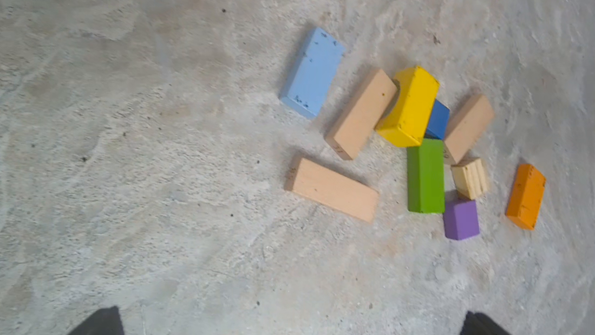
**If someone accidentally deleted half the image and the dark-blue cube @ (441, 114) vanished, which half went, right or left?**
right

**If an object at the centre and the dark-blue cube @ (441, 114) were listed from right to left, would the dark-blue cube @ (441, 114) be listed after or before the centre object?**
before

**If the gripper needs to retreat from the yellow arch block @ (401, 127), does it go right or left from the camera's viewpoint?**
left

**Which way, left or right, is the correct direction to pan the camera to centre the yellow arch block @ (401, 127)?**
right

